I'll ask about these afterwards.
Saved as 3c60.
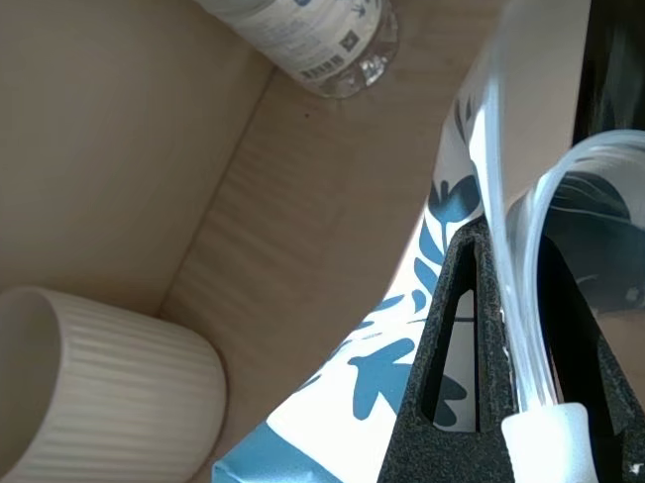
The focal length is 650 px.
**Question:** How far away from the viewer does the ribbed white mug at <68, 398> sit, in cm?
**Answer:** 28.0 cm.

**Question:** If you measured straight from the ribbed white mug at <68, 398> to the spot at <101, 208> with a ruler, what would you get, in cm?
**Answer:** 11.7 cm.

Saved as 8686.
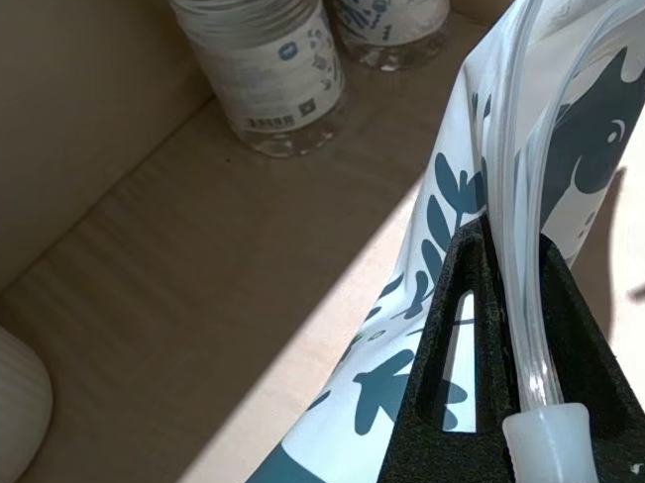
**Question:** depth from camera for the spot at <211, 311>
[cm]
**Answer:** 33.0 cm.

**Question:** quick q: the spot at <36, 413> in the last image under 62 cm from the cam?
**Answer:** Yes.

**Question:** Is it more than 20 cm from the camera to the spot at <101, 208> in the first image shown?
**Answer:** Yes.

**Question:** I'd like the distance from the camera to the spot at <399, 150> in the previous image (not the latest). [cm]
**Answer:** 33.5 cm.

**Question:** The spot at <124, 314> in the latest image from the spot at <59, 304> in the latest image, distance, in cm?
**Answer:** 3.6 cm.

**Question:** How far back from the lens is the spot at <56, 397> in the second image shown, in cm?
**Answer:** 32.2 cm.

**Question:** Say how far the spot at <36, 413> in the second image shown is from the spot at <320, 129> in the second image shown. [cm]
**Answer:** 19.1 cm.

